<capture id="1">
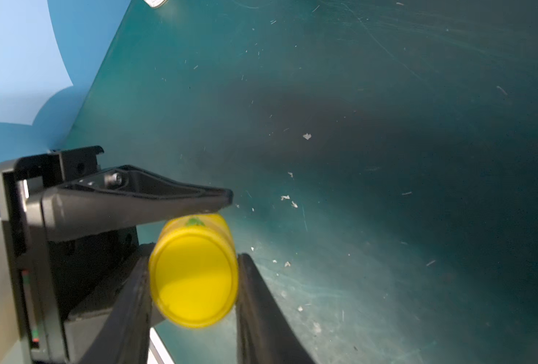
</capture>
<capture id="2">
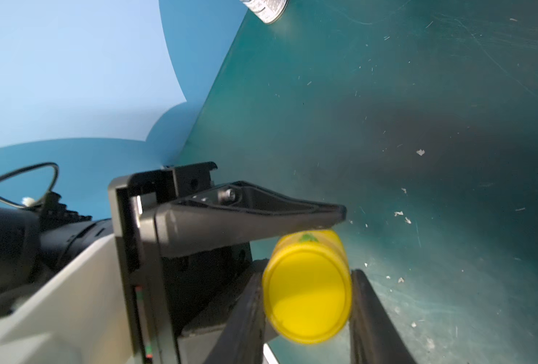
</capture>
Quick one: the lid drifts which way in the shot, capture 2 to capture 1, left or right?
left
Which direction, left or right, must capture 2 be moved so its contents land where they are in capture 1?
left
